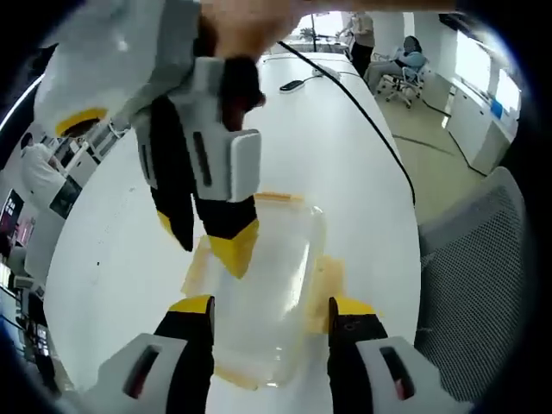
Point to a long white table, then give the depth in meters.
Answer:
(345, 155), 0.305 meters

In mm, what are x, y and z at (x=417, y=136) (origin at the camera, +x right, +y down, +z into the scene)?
(1707, -907, 1510)

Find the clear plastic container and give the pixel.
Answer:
(276, 284)

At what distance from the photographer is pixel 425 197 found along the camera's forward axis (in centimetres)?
111.1

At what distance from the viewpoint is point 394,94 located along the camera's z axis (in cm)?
203.0

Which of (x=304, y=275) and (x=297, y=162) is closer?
(x=304, y=275)

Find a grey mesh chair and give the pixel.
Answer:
[483, 276]

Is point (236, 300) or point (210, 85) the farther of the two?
point (236, 300)

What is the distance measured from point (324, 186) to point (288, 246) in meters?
0.111

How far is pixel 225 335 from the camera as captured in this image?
179mm

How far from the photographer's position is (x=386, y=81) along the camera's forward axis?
215.6 centimetres

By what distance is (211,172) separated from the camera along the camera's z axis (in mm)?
80

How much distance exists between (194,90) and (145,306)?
29.8 centimetres

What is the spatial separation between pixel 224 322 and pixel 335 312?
0.159 m

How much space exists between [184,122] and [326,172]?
25.2 cm

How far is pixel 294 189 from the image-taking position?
0.279 meters

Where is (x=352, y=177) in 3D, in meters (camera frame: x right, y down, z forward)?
(0.129, -0.059, 0.276)

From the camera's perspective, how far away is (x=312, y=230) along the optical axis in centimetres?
23.8

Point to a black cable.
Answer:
[362,111]

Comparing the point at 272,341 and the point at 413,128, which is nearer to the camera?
the point at 272,341

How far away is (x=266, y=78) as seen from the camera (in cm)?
64.7
